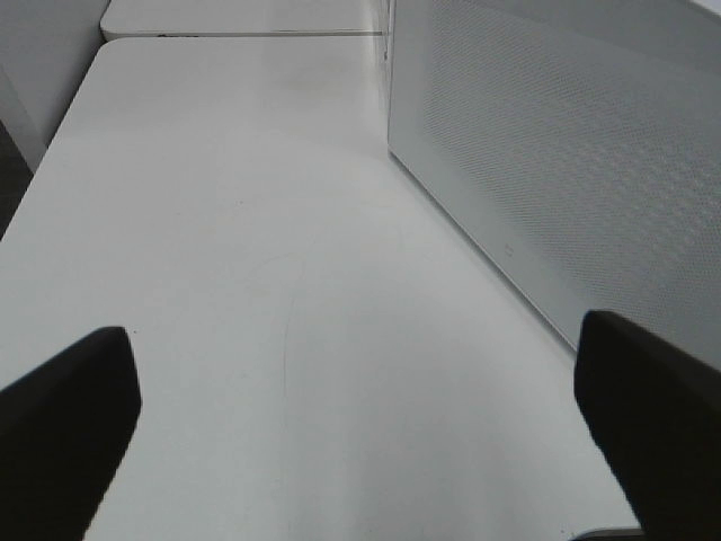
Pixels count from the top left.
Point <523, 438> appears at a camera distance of 36 cm.
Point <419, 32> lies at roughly 43 cm from the camera.
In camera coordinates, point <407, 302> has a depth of 43 cm.
